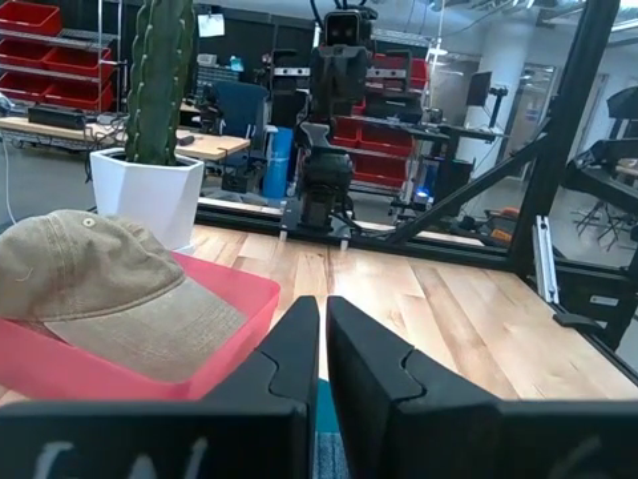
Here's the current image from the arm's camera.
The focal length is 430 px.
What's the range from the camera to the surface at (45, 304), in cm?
about 29.5 cm
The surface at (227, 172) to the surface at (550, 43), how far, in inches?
about 159.7 in
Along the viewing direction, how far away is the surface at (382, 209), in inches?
about 194.7 in
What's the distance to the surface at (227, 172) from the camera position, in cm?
about 225.0 cm
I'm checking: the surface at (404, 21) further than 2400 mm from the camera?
yes
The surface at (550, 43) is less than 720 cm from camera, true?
yes
